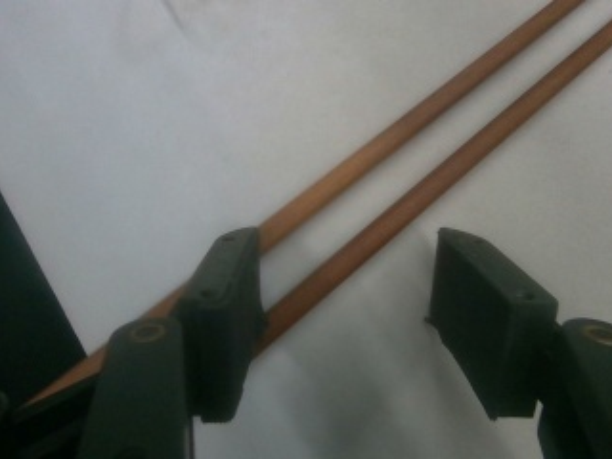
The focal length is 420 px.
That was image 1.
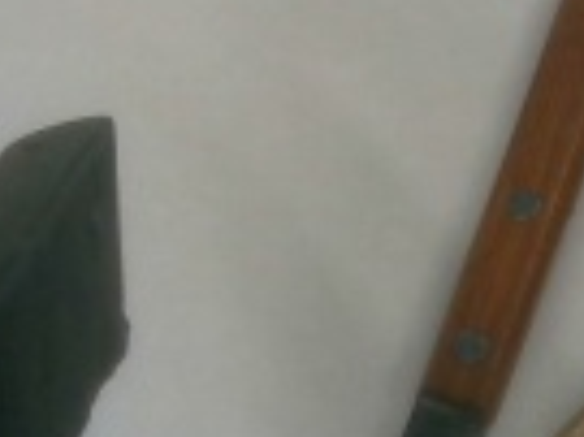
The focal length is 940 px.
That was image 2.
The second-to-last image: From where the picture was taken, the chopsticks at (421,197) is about 11.3 cm away.
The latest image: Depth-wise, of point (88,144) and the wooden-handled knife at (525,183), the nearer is point (88,144).
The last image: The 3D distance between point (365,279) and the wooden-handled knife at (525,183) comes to 3.4 cm.
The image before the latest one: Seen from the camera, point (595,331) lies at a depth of 6.3 cm.
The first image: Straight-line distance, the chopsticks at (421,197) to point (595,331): 5.7 cm.
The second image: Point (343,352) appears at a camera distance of 17.1 cm.
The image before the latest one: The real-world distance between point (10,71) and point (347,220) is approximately 10.9 cm.
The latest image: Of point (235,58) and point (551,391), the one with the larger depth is point (235,58).
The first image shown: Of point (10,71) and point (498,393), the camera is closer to point (498,393).
